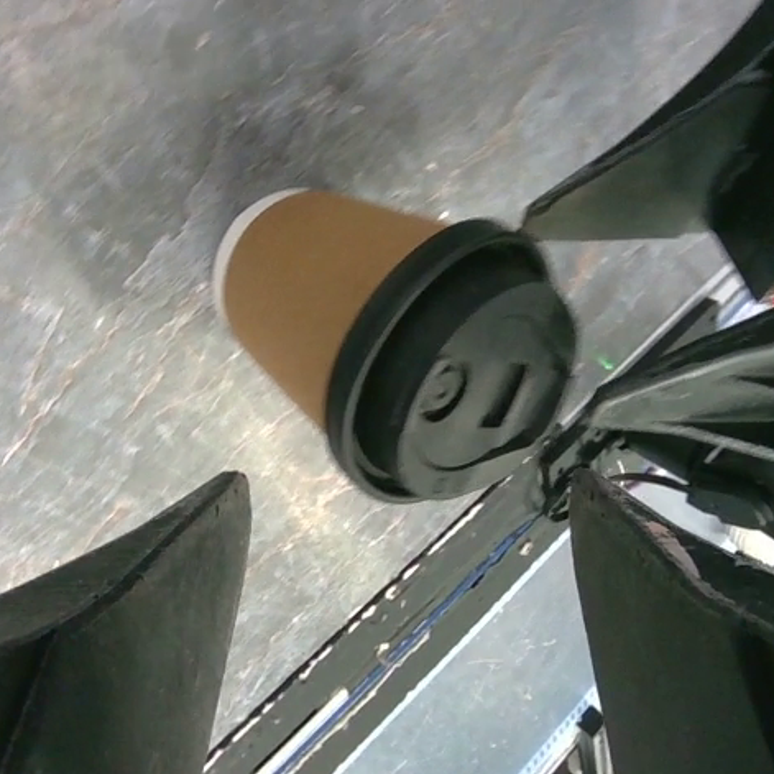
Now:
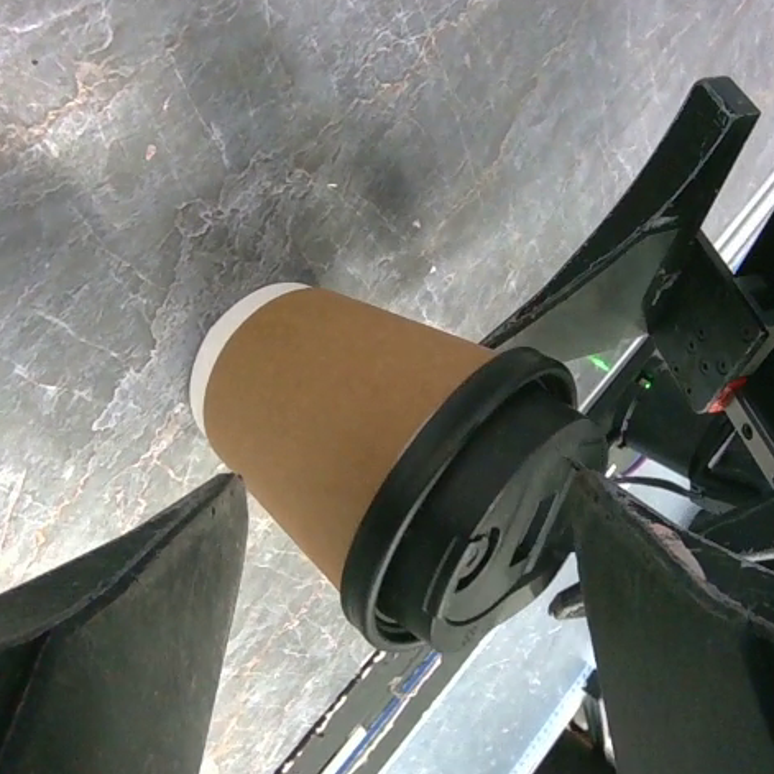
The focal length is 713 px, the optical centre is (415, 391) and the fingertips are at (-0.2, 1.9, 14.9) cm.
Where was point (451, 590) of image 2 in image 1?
[418, 411]
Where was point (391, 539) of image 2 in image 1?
[366, 356]
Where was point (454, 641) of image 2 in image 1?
[429, 485]
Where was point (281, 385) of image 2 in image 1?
[293, 255]
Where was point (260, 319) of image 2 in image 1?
[280, 208]
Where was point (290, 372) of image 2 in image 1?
[301, 245]
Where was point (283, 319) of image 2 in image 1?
[300, 207]
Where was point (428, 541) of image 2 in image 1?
[403, 368]
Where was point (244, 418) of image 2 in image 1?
[256, 287]
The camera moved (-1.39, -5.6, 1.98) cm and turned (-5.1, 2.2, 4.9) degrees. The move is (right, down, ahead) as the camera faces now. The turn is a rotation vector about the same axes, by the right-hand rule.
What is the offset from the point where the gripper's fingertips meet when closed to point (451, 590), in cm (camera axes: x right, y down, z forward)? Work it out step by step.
Match in image 1: (418, 411)
Lens distortion: small
Without the rotation = (418, 411) rotated by (5.1, -2.2, -4.9) degrees = (390, 348)
Parallax in y = 348 - 590 = -242 px
Pixels from centre = 348 - 391 = -43 px
Depth = (focal length * move down - pixels from centre * move ahead) / parallax = (713 * (-5.6) - (-43) * 1.98) / (-242) = (-3992.8 - (-85.14)) / (-242) = -3907.66 / (-242) = 16.1 cm
Right of the camera = (x - centre x) * depth / focal length = (451 - 415) * 16.1 / 713 = 0.8 cm
Down from the camera = (y - centre y) * depth / focal length = (590 - 391) * 16.1 / 713 = 4.5 cm
From the fingertips = (right, down, depth) - fingertips = (0.8, 4.5, 16.1) - (-0.2, 1.9, 14.9) = (1.0, 2.6, 1.2) cm
If I closed now, would that point be between the fingertips? no
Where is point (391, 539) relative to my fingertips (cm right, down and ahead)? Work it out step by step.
Match in image 1: (366, 356)
Lens distortion: small
Without the rotation = (366, 356) rotated by (5.1, -2.2, -4.9) degrees = (332, 297)
Parallax in y = 297 - 539 = -242 px
Pixels from centre = 297 - 391 = -94 px
Depth = (focal length * move down - pixels from centre * move ahead) / parallax = (713 * (-5.6) - (-94) * 1.98) / (-242) = (-3992.8 - (-186.12)) / (-242) = -3806.68 / (-242) = 15.7 cm
Right of the camera = (x - centre x) * depth / focal length = (391 - 415) * 15.7 / 713 = -0.5 cm
Down from the camera = (y - centre y) * depth / focal length = (539 - 391) * 15.7 / 713 = 3.3 cm
From the fingertips = (right, down, depth) - fingertips = (-0.5, 3.3, 15.7) - (-0.2, 1.9, 14.9) = (-0.3, 1.4, 0.8) cm
If I closed now, would that point be between the fingertips? maybe
